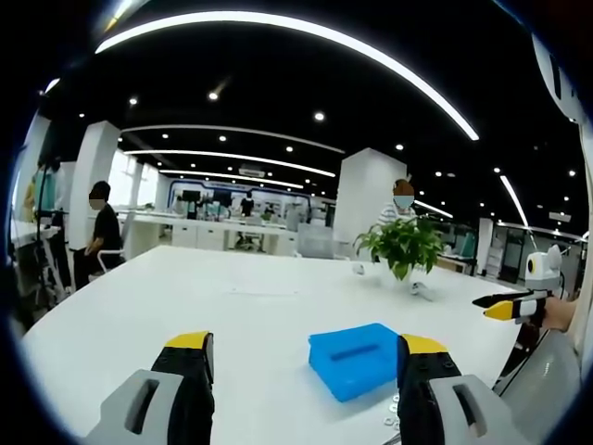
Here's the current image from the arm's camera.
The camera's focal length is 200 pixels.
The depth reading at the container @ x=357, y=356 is 0.3 meters.
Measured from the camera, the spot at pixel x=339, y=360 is 0.3 meters away.
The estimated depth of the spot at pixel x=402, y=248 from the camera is 0.7 meters.
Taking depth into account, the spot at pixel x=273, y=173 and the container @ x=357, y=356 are 5.5 meters apart.
